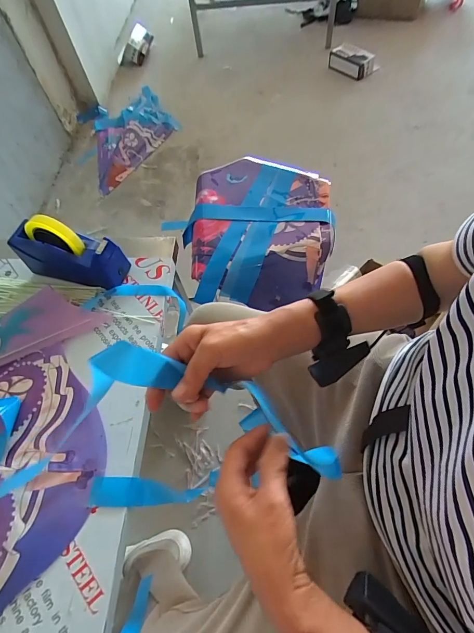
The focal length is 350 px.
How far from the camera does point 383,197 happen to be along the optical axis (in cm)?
139.7

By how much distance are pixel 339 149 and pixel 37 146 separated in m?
1.30

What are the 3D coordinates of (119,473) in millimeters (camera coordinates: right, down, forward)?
(-180, 240, 537)

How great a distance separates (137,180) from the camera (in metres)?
1.55

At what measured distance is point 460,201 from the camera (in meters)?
1.35

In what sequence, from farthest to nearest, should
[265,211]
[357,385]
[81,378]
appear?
1. [265,211]
2. [81,378]
3. [357,385]

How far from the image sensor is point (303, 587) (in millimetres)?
274

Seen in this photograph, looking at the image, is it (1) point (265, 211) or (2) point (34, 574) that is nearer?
(2) point (34, 574)

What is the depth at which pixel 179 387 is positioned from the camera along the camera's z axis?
344 millimetres

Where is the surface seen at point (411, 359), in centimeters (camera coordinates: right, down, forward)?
(20.6, 5.1, 41.5)

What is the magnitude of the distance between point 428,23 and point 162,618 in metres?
2.65

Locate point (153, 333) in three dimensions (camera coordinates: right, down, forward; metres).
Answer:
(-0.155, 0.031, 0.652)

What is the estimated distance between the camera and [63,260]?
2.174 ft

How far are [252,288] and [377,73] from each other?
5.307 feet

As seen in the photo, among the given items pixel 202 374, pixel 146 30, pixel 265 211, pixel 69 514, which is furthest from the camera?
pixel 146 30

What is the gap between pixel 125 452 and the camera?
0.55 metres

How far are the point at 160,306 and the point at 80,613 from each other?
0.46 metres

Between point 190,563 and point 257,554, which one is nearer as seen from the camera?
point 257,554

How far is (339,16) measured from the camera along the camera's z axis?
205.4 centimetres

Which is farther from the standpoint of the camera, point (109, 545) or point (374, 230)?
point (374, 230)

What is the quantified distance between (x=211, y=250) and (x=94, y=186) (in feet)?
3.82

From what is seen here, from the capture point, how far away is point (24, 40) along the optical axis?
1368 millimetres

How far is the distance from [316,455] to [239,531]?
136mm
